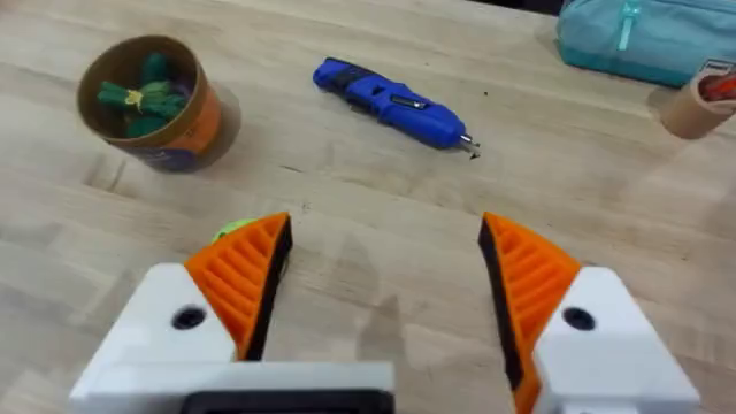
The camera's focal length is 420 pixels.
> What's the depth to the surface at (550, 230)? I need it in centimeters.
around 49.0 cm
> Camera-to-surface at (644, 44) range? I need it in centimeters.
around 47.6 cm
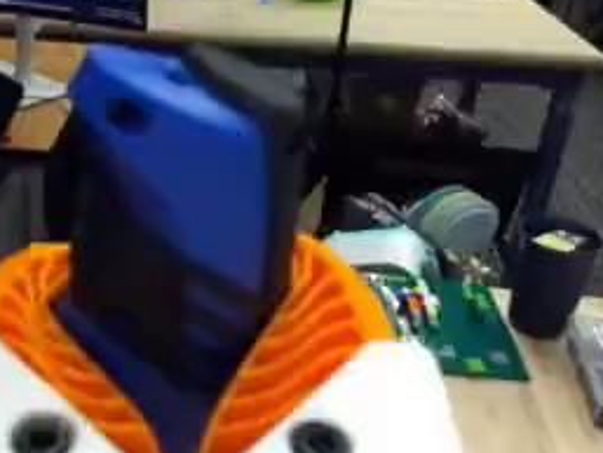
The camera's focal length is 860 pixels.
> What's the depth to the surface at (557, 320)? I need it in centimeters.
around 91.6 cm
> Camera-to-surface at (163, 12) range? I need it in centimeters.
around 197.9 cm
